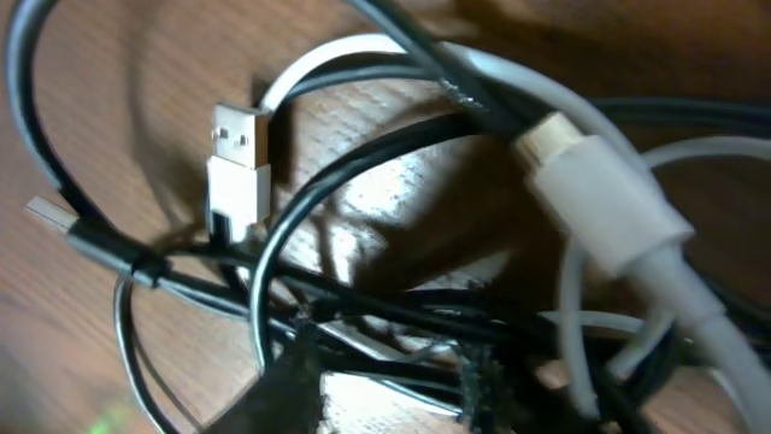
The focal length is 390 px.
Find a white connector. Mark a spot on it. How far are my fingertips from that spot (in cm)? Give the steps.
Where the fingertips would meet: pixel (381, 358), depth ~ 9.5 cm
White connector: pixel (236, 166), depth ~ 9.4 cm
Ahead = object depth - fingertip depth = 9.4 - 9.5 = -0.1 cm
Right of the fingertips ~ -3.5 cm
Down from the fingertips ~ -4.6 cm
Total distance = sqrt(ahead**2 + right**2 + down**2) = sqrt((-0.1)**2 + (-3.5)**2 + (-4.6)**2) = 5.8 cm
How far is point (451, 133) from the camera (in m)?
0.08
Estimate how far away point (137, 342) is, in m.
0.15
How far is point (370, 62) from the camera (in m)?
0.08
